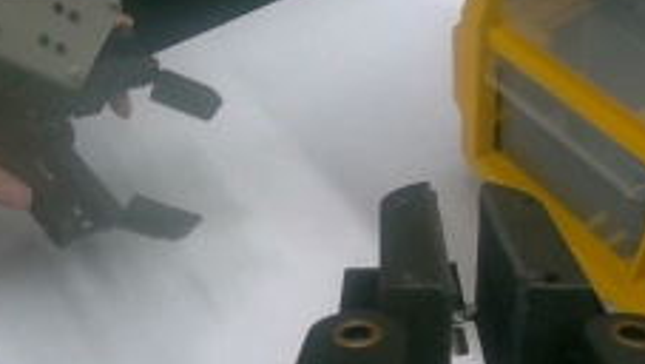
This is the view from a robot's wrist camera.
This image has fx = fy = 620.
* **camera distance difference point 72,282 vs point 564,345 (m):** 0.337
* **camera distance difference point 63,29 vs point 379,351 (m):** 0.243
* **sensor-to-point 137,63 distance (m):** 0.381
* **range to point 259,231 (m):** 0.411
